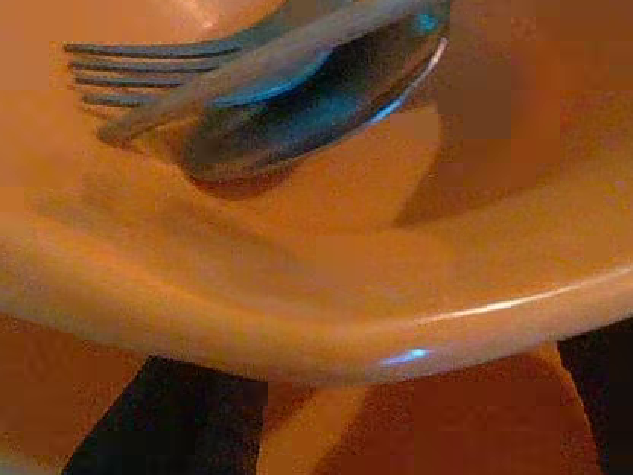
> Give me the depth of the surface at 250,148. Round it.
Roughly 11 centimetres from the viewpoint.
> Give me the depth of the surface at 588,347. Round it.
Roughly 8 centimetres from the viewpoint.
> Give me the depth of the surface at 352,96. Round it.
Roughly 10 centimetres from the viewpoint.
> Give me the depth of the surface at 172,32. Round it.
Roughly 13 centimetres from the viewpoint.
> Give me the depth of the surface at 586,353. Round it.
Roughly 8 centimetres from the viewpoint.
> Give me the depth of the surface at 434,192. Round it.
Roughly 11 centimetres from the viewpoint.
